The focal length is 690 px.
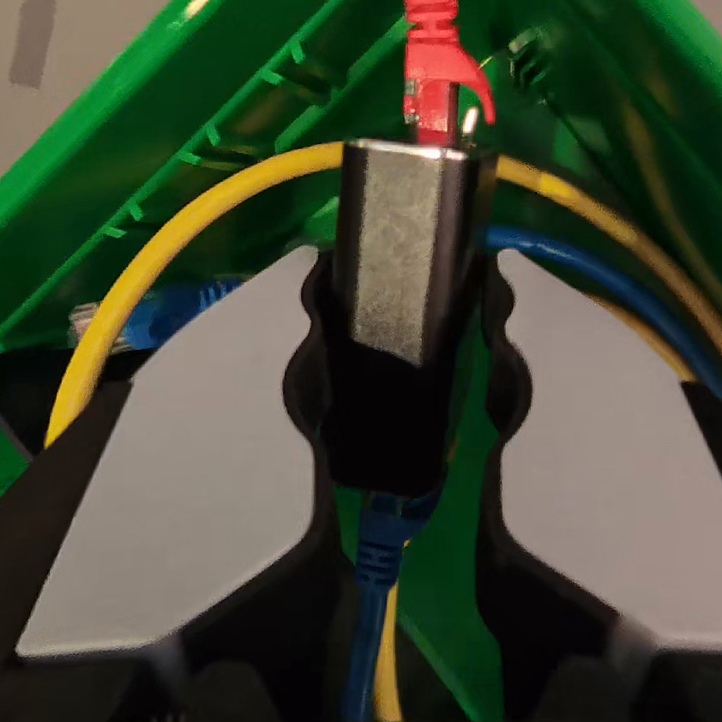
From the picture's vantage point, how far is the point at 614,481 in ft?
0.26

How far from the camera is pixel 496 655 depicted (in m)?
0.22

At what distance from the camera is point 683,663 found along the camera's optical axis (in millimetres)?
62

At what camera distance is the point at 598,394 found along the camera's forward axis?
0.298 feet

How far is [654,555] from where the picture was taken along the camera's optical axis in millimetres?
71

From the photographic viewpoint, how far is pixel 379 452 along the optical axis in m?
0.13

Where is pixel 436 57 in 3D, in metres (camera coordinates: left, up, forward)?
(-0.013, 0.048, 0.104)

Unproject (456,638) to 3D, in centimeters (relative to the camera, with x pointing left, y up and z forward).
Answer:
(-3.2, -8.5, 22.2)

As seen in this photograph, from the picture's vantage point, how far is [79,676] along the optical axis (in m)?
0.07

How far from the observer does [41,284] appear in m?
0.15

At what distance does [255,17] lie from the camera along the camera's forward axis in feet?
0.36

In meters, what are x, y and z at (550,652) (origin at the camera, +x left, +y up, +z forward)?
(-0.020, -0.030, 0.074)

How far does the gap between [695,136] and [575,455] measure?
0.06m
